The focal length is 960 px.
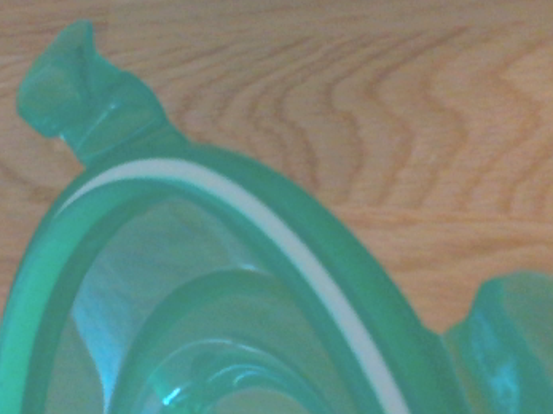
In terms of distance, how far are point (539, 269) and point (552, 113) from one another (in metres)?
0.038

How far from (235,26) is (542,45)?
0.091 m

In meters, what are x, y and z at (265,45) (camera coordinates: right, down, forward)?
(-0.003, -0.047, 0.279)

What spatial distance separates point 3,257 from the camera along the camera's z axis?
33.8cm

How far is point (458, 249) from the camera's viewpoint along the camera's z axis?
247mm

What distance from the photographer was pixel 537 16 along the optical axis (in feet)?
0.782

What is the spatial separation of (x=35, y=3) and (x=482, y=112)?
166mm

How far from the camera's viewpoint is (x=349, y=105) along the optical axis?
0.265 meters

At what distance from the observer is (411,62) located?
0.255 metres

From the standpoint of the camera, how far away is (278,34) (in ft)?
0.910

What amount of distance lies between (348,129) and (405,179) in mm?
22

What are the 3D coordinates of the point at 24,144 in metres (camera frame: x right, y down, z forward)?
(-0.088, -0.022, 0.335)

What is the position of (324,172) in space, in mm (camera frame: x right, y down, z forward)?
(13, -9, 268)

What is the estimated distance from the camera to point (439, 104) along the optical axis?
251 mm

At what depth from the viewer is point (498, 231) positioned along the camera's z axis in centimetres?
24.2

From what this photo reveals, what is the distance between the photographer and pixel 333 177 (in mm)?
266

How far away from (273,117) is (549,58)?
7.8cm

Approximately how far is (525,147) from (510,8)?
3.5 centimetres
